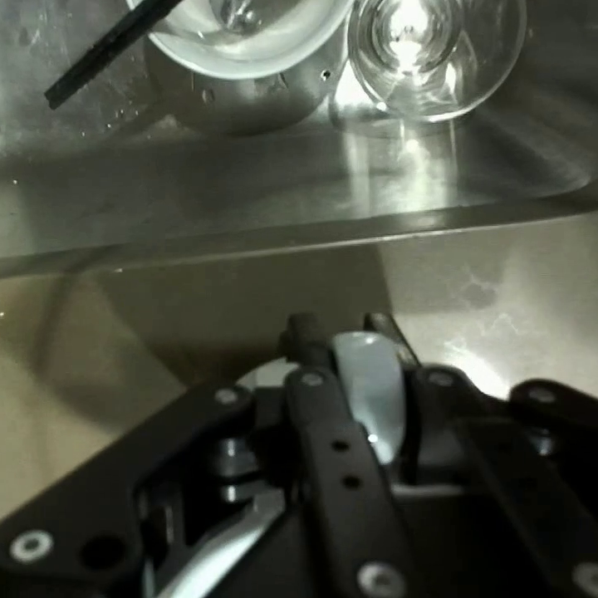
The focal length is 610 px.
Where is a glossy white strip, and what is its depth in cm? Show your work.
Position in the image: (375, 399)
Edges: (362, 331), (390, 465)
Apparent size = √((390 − 362)² + (465 − 331)²) = 137 px
True size ≈ 3.2 cm
Distance from the camera = focal length × true size / apparent size = 610 × 3.2 / 137 = 14.2 cm
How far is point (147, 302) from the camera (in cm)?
21.5
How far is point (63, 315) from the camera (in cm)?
22.0
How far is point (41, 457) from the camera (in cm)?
25.3
